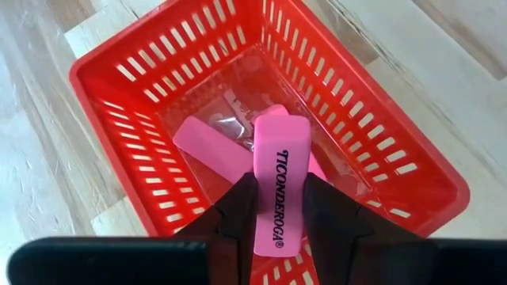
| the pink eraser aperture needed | 1.7 cm |
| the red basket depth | 13.9 cm |
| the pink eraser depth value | 9.3 cm |
